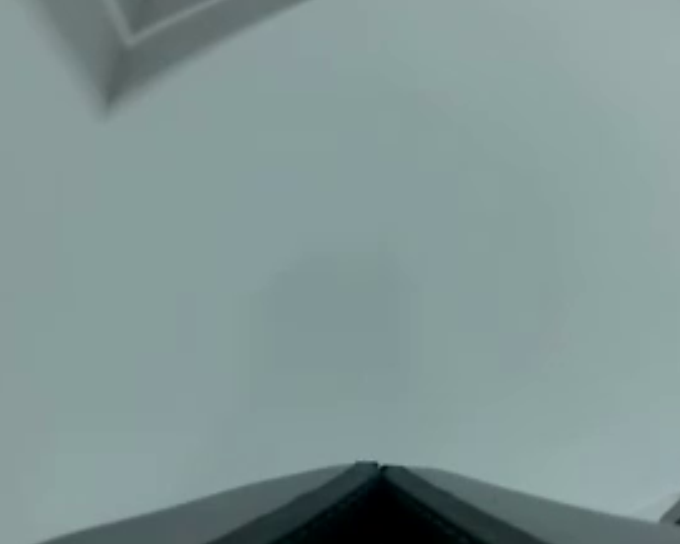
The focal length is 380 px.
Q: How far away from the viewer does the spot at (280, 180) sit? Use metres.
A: The depth is 0.552m.
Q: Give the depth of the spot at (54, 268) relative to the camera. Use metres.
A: Roughly 0.464m from the viewpoint.
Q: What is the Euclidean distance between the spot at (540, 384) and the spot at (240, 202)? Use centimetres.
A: Just about 49.8cm.
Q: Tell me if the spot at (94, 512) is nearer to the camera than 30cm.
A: Nope.
